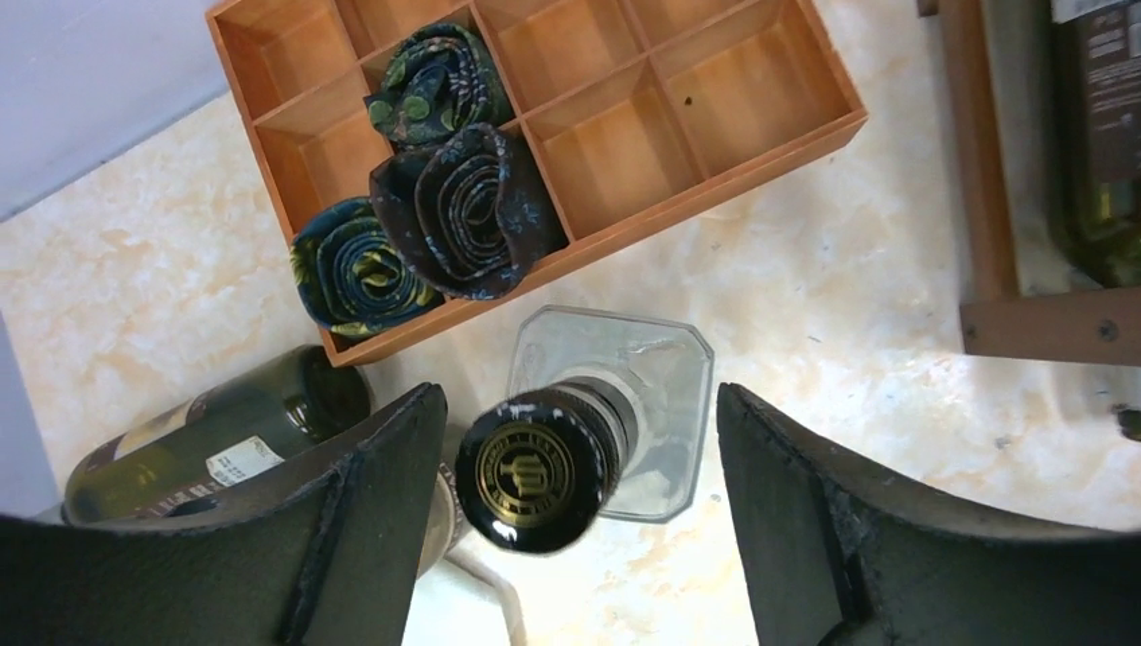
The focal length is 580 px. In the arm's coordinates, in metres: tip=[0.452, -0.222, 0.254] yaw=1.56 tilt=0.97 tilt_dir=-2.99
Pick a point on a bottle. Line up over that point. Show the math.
Bottle: pixel (548, 444)
Spot straight below the gripper: (580, 398)
Offset right in the image ≈ 0.006 m, ignoring height (the point only appears left of the landing spot because of the viewpoint)
Offset up in the image ≈ -0.006 m
Image right, in the arm's axes = (cos(yaw), sin(yaw)) = (cos(1.56), sin(1.56)) = (0.011, 1.000)
Image up, in the arm's axes = (-sin(yaw), cos(yaw)) = (-1.000, 0.011)
Move = offset right · image right + offset up · image up = 0.006 · (0.011, 1.000) + (-0.006) · (-1.000, 0.011) = (0.006, 0.006) m
Target = tip + move = (0.452, -0.222) + (0.006, 0.006) = (0.458, -0.216) m
Distance to move = √(0.006² + 0.006²) = 0.008 m
Already lined up (within 0.02 m)? 0.008 < 0.02, so yes
